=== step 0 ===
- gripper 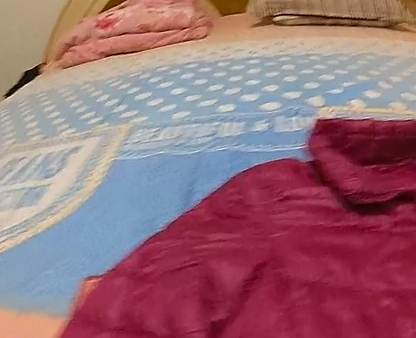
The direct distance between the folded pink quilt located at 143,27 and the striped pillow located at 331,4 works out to 67 cm.
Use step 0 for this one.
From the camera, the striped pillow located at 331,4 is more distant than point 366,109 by 63 cm.
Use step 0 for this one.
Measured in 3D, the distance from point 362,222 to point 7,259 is 36 cm.
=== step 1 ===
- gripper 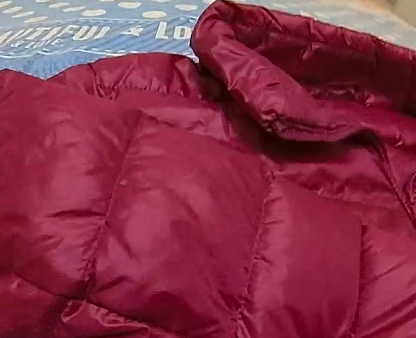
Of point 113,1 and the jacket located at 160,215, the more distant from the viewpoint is point 113,1.
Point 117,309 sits 10 cm from the camera.
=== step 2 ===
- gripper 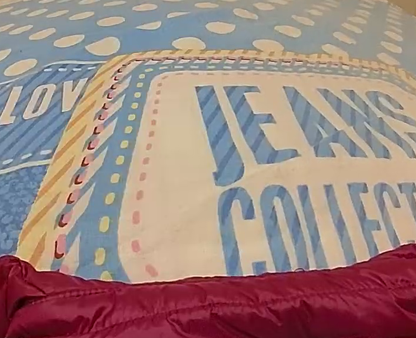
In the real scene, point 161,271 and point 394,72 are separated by 25 cm, point to point.
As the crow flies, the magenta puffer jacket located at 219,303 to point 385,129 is 15 cm.
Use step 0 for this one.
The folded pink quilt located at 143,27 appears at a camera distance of 117 cm.
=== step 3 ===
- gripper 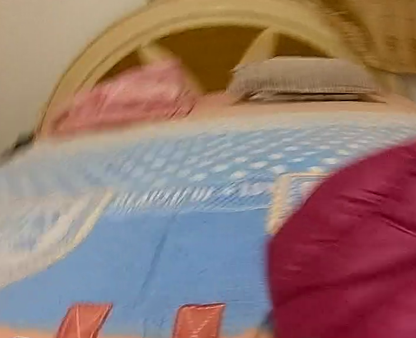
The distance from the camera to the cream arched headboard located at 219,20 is 159 cm.
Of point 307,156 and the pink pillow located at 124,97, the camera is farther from the pink pillow located at 124,97.
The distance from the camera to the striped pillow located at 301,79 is 136 cm.
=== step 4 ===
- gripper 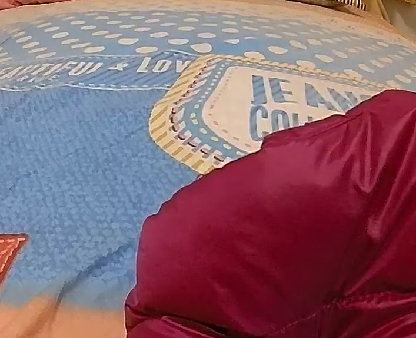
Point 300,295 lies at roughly 11 cm from the camera.
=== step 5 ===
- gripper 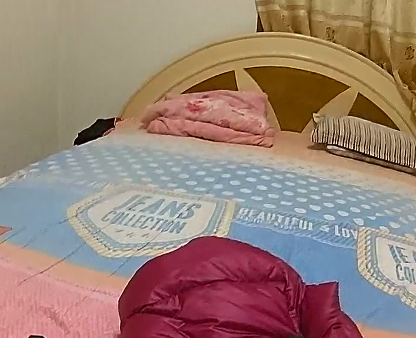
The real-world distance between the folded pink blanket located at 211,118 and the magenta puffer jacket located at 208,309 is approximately 126 cm.
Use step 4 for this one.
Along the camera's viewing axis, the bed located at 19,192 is 20 cm out.
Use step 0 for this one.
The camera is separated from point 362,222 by 29 cm.
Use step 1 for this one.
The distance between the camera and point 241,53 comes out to 19 cm.
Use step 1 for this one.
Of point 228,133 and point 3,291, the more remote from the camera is point 228,133.
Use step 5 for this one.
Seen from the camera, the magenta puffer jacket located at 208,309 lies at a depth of 28 cm.
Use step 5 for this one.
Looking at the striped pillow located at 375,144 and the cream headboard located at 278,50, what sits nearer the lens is the striped pillow.
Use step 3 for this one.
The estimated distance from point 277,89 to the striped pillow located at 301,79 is 11 cm.
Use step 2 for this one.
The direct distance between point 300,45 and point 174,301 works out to 25 cm.
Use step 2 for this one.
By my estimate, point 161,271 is 12 cm from the camera.
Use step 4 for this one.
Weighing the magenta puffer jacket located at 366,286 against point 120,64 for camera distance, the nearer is the magenta puffer jacket located at 366,286.
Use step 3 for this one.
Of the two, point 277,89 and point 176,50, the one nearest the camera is point 277,89.
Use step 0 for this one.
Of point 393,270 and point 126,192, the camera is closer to point 393,270.
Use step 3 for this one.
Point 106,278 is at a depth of 37 cm.
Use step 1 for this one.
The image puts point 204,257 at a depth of 11 cm.
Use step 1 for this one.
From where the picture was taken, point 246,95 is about 18 cm away.
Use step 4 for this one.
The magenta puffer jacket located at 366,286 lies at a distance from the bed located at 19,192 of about 19 cm.
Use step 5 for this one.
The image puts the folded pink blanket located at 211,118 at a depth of 149 cm.
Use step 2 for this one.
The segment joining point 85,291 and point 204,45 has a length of 22 cm.
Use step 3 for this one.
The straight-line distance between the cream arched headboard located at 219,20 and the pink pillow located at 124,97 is 62 cm.
